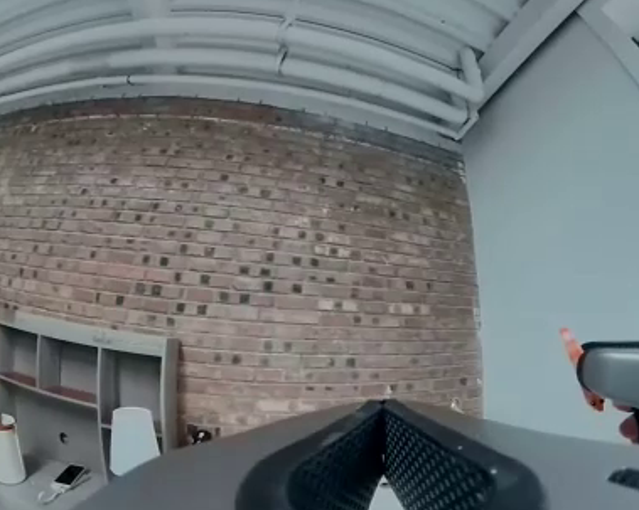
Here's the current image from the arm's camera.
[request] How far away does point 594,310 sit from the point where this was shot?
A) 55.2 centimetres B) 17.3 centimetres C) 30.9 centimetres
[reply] A)
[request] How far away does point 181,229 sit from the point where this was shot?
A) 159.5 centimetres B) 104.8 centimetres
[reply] B)
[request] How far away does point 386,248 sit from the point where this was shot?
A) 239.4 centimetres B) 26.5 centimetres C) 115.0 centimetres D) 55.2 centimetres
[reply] C)
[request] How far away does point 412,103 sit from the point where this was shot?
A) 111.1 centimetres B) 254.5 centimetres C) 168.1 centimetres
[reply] A)
